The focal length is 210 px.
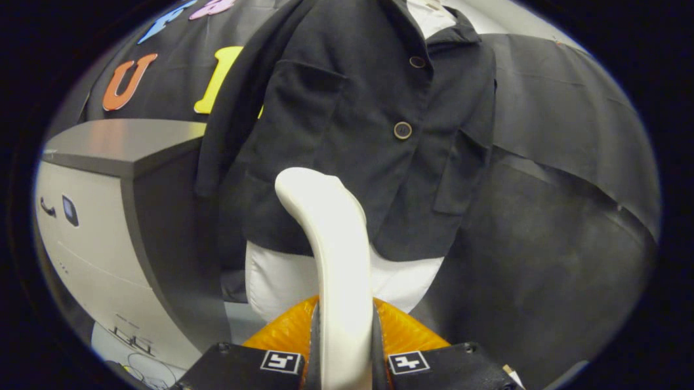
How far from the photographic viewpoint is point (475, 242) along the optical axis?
54.2cm

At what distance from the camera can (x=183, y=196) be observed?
0.650 feet

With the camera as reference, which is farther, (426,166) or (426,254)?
(426,254)

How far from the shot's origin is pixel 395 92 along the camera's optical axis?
0.225 metres

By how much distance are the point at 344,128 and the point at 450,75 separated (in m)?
0.197

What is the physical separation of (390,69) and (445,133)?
0.123m

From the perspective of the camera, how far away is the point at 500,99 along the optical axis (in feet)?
1.595

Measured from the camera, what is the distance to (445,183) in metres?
0.284

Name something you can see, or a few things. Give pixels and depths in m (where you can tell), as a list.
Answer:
- jacket [358,113]: 0.228 m
- grey cabinet [122,198]
- white form [279,280]
- steamer [333,250]

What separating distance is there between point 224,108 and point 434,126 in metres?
0.270

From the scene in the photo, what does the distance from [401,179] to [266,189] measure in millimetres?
158

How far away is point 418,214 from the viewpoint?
287 mm

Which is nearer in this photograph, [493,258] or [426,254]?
[426,254]

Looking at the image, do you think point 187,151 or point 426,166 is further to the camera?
point 426,166

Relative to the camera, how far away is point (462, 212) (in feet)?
1.004

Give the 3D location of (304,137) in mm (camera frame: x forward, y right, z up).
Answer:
(229, -48, 76)

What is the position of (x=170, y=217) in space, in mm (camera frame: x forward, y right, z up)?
(170, -194, -21)

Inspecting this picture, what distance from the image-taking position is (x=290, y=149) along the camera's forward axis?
228 mm
